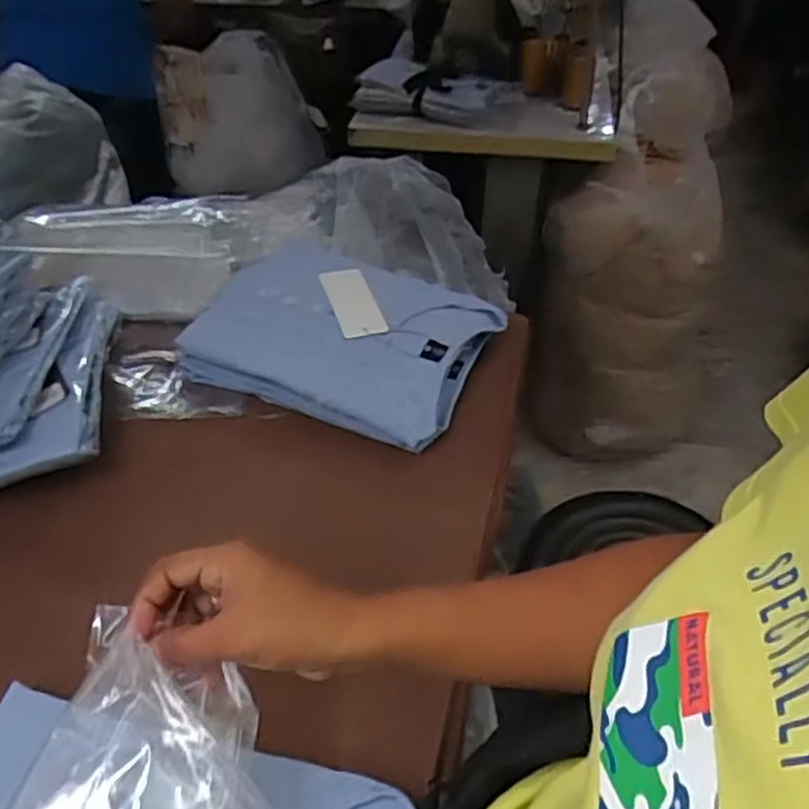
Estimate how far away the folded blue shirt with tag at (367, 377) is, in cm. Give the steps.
Edges: (210, 302), (464, 386)
Actual span ~ 28.0 cm
Apparent span = sqrt((464 - 210)**2 + (386 - 302)**2) = 268 px
Focal length ~ 750 px
Depth = focal length * actual span / apparent span = 750 * 28.0 / 268 = 78.4 cm
